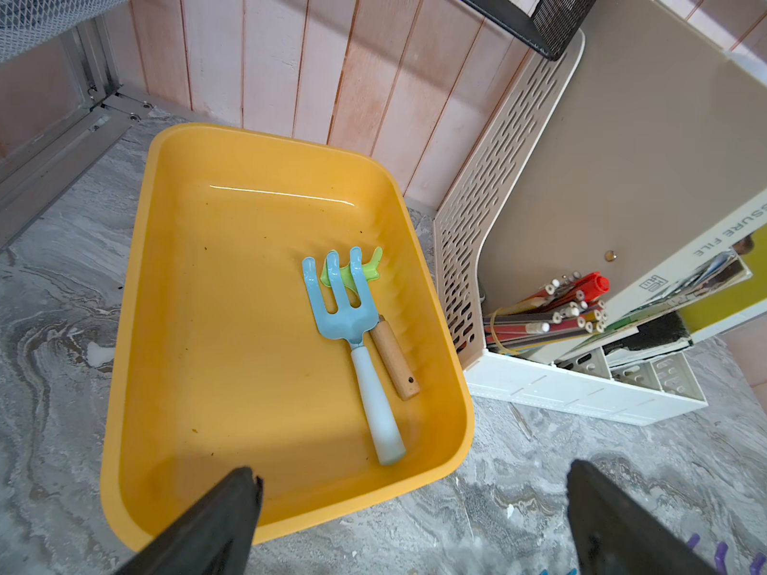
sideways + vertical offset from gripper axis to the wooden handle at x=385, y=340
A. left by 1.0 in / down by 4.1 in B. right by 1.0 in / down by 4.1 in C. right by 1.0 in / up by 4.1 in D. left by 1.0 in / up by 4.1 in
A
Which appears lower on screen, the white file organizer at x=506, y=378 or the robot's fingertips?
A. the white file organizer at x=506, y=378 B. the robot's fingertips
B
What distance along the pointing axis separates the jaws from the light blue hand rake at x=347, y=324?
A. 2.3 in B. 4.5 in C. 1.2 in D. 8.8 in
D
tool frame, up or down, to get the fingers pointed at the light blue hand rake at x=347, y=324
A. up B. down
B
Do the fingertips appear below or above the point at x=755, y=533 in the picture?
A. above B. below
A
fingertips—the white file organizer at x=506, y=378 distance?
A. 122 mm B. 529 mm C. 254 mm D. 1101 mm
C
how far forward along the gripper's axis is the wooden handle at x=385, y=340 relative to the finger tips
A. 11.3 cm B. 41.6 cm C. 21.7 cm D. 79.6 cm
C
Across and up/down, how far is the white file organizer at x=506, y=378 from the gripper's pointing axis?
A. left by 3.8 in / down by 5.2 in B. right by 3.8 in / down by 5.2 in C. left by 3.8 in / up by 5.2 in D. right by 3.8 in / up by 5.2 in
B
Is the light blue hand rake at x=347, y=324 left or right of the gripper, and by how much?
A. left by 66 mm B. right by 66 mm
A
